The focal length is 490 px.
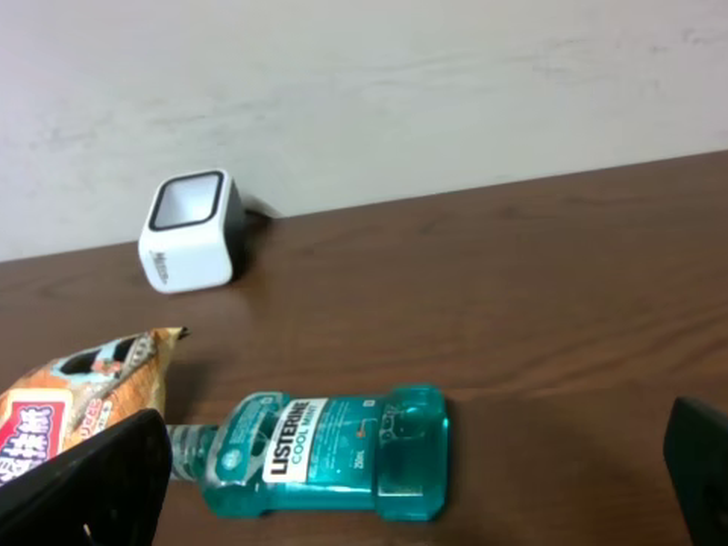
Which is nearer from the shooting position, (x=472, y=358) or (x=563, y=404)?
(x=563, y=404)

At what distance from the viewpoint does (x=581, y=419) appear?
0.280 m

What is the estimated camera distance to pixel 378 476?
243mm

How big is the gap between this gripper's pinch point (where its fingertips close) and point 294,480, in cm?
17.7

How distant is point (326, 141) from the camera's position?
1.882ft

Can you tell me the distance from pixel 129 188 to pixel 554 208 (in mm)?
504

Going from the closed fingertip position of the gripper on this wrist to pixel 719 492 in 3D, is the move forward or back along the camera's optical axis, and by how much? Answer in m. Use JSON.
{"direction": "back", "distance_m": 0.018}

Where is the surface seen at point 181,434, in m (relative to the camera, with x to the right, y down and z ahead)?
(-0.104, 0.093, 0.292)

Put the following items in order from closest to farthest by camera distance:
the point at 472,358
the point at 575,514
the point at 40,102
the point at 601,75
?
the point at 575,514 < the point at 472,358 < the point at 601,75 < the point at 40,102

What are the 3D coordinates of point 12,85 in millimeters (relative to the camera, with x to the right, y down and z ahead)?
(-386, -207, 575)

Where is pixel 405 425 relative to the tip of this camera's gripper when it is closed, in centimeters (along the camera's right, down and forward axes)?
(1.4, 4.5, 16.3)

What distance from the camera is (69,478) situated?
0.073 meters

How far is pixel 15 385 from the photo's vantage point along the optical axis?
0.332 metres

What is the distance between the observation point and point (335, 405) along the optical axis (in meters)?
0.284

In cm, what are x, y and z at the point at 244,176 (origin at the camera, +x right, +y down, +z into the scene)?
(-14.1, -11.6, 60.6)

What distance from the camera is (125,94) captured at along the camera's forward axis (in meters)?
0.568

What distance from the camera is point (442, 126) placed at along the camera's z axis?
552 mm

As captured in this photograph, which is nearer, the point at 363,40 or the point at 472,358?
the point at 472,358

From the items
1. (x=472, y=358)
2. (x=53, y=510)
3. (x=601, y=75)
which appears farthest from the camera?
(x=601, y=75)

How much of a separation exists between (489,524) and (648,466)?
0.295 feet

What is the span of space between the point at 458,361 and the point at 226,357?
0.620 feet

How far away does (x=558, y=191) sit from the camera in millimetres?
534

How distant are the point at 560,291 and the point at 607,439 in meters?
0.145

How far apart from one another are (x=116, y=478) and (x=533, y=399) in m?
0.267

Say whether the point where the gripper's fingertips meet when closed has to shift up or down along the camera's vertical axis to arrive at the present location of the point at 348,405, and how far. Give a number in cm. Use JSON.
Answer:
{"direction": "down", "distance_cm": 4.1}

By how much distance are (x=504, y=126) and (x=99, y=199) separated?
0.502 meters

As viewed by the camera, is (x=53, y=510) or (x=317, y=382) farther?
(x=317, y=382)
